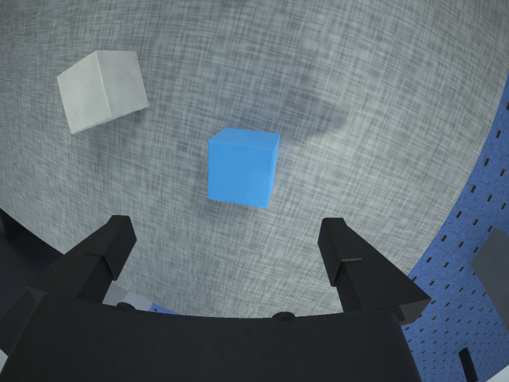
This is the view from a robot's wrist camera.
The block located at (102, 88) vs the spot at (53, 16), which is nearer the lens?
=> block located at (102, 88)
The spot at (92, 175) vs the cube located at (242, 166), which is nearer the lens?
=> cube located at (242, 166)
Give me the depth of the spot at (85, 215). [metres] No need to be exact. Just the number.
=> 0.25
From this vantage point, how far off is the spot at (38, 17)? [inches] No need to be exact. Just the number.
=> 6
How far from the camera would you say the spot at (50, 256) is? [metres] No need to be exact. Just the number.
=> 0.95
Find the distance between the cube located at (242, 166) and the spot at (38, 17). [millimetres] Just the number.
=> 284
